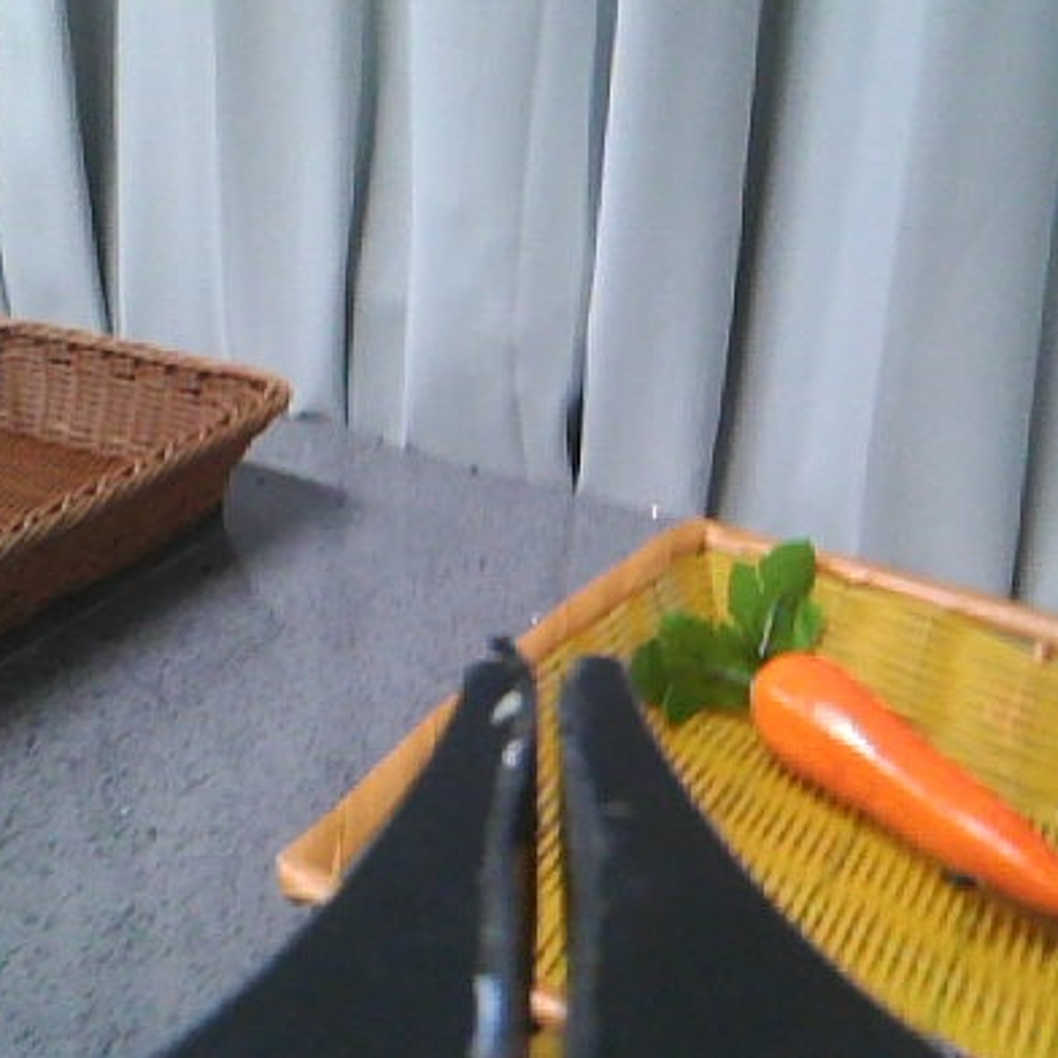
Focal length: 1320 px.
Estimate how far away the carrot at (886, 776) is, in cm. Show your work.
Actual span ≈ 13.2 cm
Endpoints: (759, 672), (1057, 917)
Span in pixels = √((1057 - 759)² + (917 - 672)²) = 386 px
Depth = focal length × actual span / span in pixels = 1320 × 13.2 / 386 = 45.1 cm
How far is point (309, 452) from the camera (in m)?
0.791
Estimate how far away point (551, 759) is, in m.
0.373
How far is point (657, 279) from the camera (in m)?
0.717
